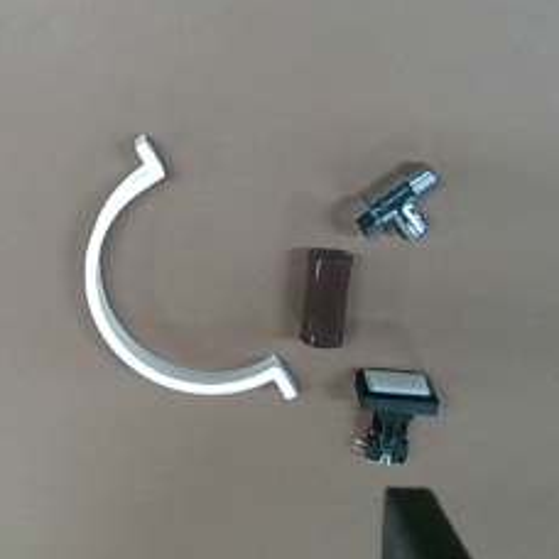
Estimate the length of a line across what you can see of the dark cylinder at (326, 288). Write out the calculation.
Real size ≈ 6.6 cm
Opposite edges: (321, 347), (330, 247)
Size in the image = √((330 − 321)² + (347 − 247)²) = 100 px
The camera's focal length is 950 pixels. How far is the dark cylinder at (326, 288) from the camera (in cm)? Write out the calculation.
Depth = focal length × real size ÷ size in the image = 950 × 6.6 ÷ 100 = 62.7 cm
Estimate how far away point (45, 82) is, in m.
0.620
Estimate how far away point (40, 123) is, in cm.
62.5
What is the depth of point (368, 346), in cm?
64.6
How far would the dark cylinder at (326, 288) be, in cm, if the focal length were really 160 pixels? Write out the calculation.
Depth = focal length × real size ÷ size in the image = 160 × 6.6 ÷ 100 = 10.6 cm
